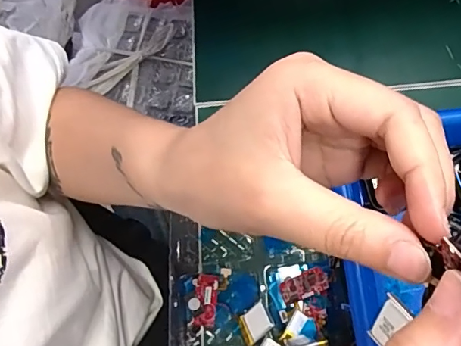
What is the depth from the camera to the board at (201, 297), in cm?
28.7
